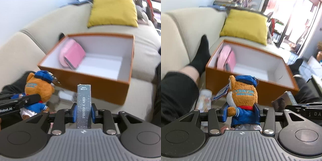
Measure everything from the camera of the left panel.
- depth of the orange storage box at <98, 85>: 21.4 centimetres
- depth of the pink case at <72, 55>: 35.8 centimetres
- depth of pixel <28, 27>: 40.7 centimetres
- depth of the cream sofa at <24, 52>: 37.9 centimetres
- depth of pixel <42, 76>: 19.1 centimetres
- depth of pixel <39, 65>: 28.8 centimetres
